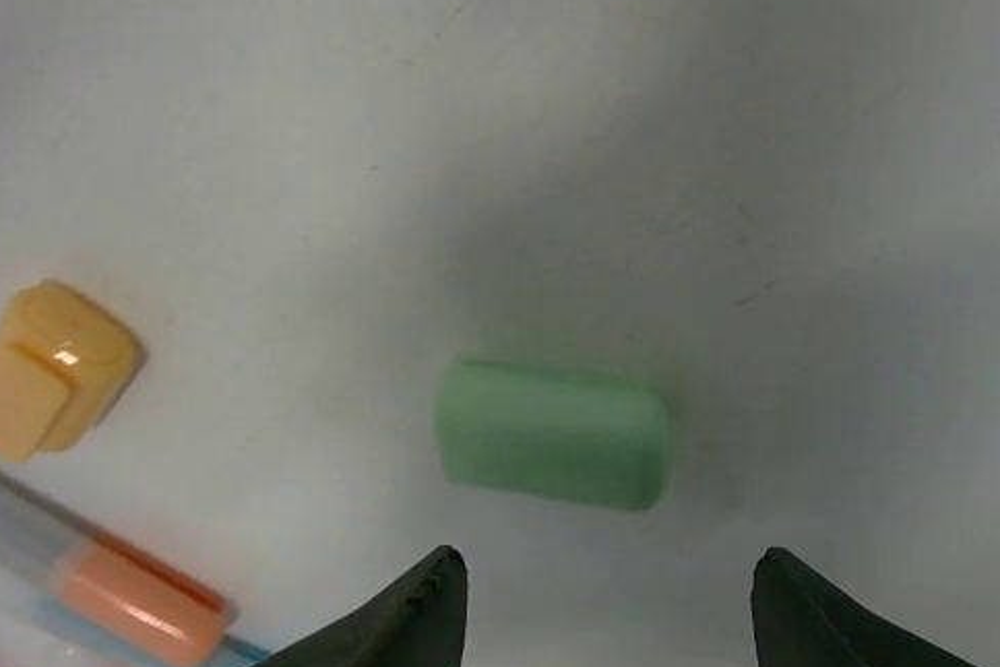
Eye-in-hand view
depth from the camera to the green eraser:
13.9 centimeters
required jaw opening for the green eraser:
2.3 centimeters
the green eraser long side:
4.1 centimeters
